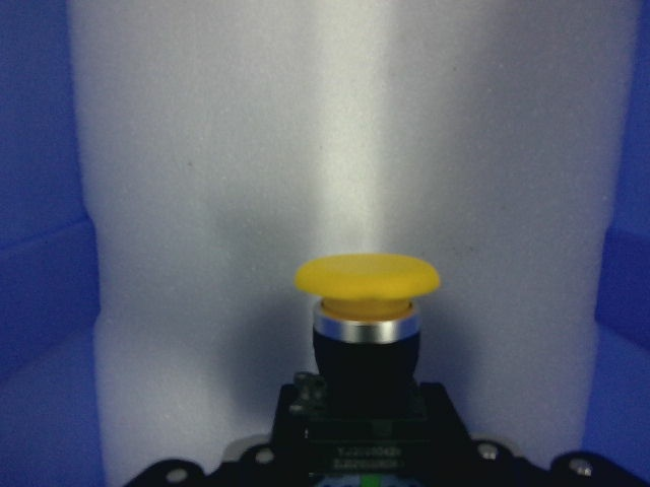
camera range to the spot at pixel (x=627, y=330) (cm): 15
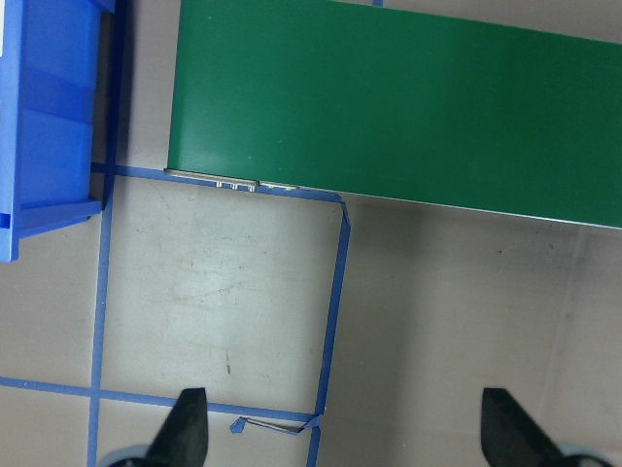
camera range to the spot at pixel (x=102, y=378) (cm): 48
